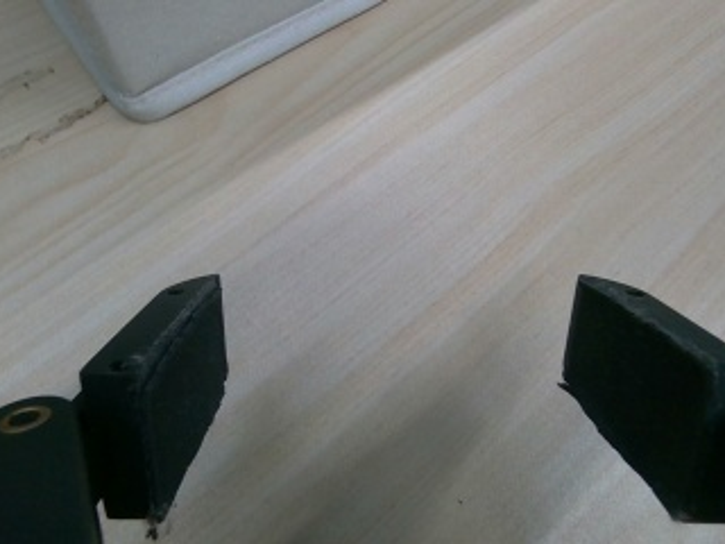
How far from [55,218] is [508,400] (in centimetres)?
13.8

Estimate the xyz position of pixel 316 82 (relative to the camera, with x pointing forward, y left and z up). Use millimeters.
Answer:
(171, 16, 66)

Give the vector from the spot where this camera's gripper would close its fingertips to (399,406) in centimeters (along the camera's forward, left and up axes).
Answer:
(1.3, -0.2, -2.7)

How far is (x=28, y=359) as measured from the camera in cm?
12.4

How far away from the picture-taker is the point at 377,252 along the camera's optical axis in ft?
0.475

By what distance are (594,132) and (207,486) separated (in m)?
0.163

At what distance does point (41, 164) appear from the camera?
5.87 inches

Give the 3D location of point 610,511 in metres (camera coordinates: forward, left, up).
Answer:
(0.119, -0.060, -0.058)

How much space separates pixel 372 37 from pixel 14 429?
6.67 inches

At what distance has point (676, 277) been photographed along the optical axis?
148 mm

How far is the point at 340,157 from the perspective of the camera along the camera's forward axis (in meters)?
0.158

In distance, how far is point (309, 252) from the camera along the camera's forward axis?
0.470ft

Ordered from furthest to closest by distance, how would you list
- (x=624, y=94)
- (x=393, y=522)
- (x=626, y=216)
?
(x=624, y=94), (x=626, y=216), (x=393, y=522)

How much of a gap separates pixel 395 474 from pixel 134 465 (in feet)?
0.230

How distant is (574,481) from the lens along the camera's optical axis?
12.1 centimetres

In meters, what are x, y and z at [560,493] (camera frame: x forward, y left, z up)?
(0.120, -0.048, -0.054)

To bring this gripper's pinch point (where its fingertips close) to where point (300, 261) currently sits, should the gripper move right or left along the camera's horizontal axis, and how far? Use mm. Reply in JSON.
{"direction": "left", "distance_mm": 25}

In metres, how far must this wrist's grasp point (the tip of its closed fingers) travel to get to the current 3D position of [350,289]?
0.028

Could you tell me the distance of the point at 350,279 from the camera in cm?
14.0

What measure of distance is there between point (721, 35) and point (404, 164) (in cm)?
14.7

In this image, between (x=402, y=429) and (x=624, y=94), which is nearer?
(x=402, y=429)

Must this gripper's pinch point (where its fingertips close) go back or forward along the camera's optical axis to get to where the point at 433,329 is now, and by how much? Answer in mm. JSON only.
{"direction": "forward", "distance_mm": 22}

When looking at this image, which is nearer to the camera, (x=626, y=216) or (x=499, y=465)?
(x=499, y=465)

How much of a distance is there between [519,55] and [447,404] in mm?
134

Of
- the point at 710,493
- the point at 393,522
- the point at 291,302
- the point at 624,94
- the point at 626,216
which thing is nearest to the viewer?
the point at 710,493

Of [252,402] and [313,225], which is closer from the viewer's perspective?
[252,402]

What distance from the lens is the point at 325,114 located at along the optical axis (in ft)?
0.543
